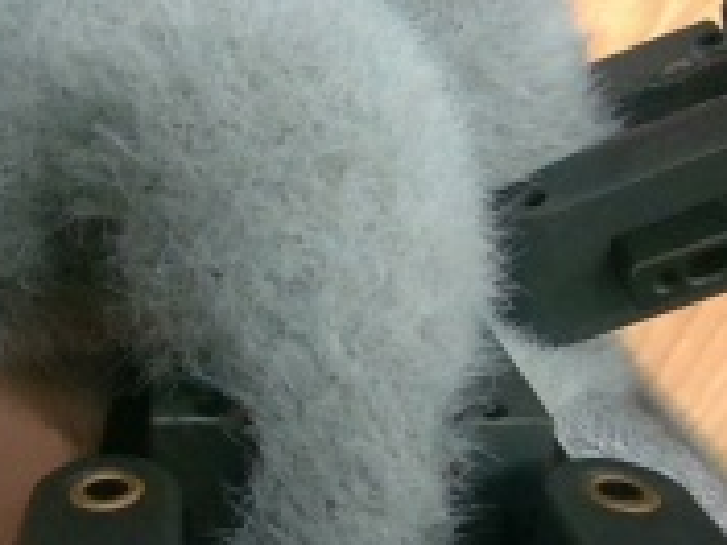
closest to lens, the spot at 551,369 or the spot at 216,398: spot at 216,398
farthest of the spot at 642,10 and the spot at 477,456: spot at 642,10
Distance (the spot at 642,10, the spot at 216,398) (metres): 0.36
the spot at 555,530 z-depth (metres): 0.07
further back: the spot at 456,262 or the spot at 646,18: spot at 646,18
the spot at 555,530–the spot at 551,369 distance (metres): 0.04
the spot at 646,18 → the spot at 456,262 length (metres): 0.34
